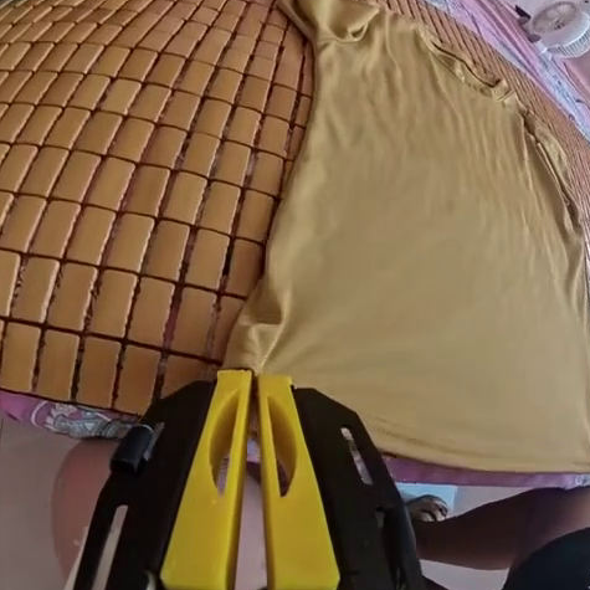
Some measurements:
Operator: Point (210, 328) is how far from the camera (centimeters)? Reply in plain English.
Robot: 19.7 centimetres or so.
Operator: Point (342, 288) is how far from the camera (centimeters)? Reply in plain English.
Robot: 24.0 centimetres or so.
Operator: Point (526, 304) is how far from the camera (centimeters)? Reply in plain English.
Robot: 33.4 centimetres or so.
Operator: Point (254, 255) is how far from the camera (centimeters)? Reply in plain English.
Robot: 22.1 centimetres or so.
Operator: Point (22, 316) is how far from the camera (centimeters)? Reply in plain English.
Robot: 15.9 centimetres or so.
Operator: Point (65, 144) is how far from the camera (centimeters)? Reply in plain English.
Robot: 19.9 centimetres or so.
